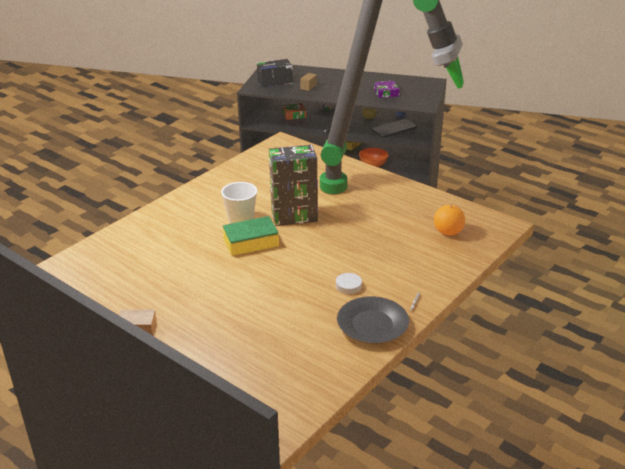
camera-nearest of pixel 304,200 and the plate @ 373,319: plate @ 373,319
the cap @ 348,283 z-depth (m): 1.67
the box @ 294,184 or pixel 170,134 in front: box @ 294,184
